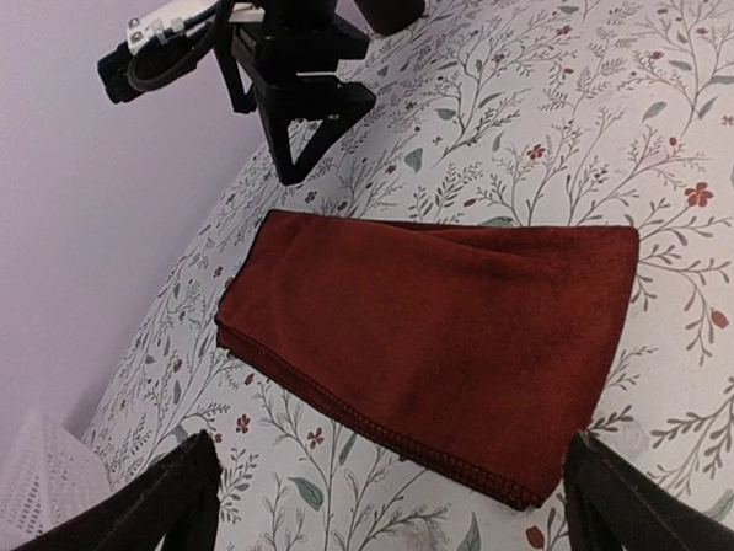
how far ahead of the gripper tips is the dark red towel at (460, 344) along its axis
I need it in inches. 4 inches
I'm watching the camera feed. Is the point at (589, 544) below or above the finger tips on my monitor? below
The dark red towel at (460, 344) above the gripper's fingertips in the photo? yes
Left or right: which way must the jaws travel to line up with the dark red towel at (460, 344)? right
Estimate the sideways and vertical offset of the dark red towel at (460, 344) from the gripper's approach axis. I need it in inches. right 1 inch, then down 2 inches
